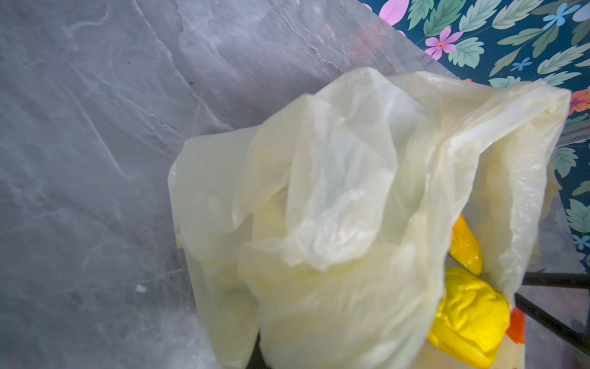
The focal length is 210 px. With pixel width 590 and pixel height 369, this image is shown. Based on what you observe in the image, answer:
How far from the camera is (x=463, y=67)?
1.407 ft

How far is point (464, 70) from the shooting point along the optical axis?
43.4 centimetres

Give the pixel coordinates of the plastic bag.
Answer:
[335,208]

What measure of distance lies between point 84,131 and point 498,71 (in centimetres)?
67.8

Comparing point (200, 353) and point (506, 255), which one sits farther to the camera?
point (506, 255)

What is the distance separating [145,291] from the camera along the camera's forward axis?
128mm

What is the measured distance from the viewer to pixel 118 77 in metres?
0.15

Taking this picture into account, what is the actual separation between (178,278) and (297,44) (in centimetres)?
24.9

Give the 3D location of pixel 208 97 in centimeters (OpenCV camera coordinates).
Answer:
(-6.3, -7.2, 17.6)

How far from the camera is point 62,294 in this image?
0.11 m

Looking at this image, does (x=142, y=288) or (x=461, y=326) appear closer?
(x=142, y=288)

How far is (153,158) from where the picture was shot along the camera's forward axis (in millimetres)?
147

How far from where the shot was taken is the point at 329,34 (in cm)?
26.8

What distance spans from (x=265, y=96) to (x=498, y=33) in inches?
18.50

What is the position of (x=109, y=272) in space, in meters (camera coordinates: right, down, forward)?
(-0.104, 0.048, 0.123)

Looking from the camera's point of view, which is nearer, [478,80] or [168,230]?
[168,230]

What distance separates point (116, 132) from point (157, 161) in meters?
0.03

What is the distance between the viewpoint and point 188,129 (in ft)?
0.53
